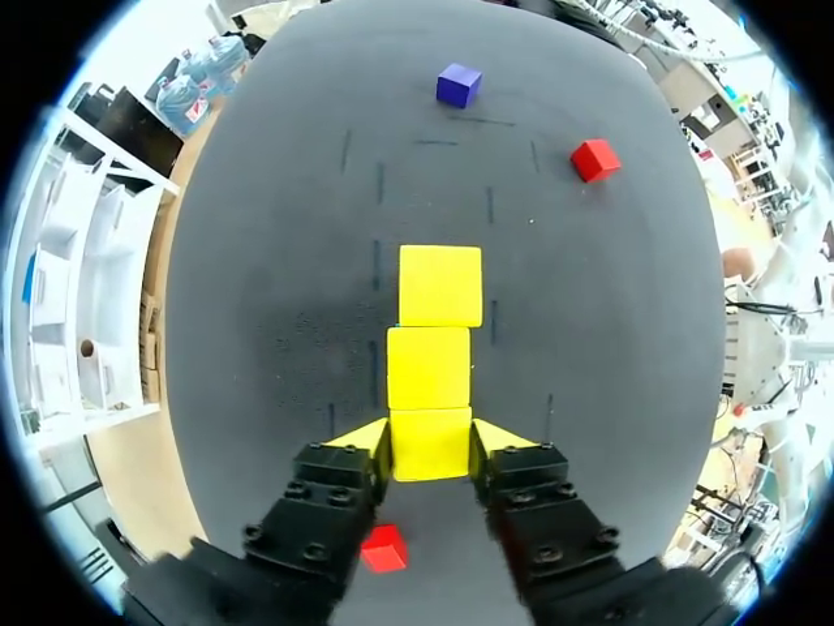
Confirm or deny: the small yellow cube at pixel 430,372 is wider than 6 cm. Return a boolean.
false
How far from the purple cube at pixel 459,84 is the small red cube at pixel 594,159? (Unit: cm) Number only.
13.2
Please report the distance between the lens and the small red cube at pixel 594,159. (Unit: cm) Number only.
17.4
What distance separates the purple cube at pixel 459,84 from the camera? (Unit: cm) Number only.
16.9
